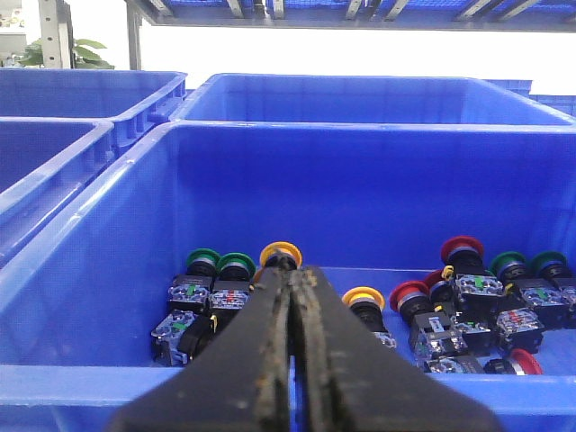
Say which is nearer to the lens: the point at (282, 387) or the point at (34, 251).
point at (282, 387)
Tell me the distance between the point at (129, 387) and the point at (317, 395). Measure in meters. Number only.
0.093
What's the distance to the point at (352, 275) from the camera position (meters)? Number only.
0.467
Check whether the point at (129, 387) lies at a greater depth than the point at (317, 395). (yes/no)
yes
distance camera the point at (390, 283)
Measure in meters. Number only.
0.458
What's the spatial distance between the point at (352, 275) and the point at (34, 251) (meters)? Number only.
0.323
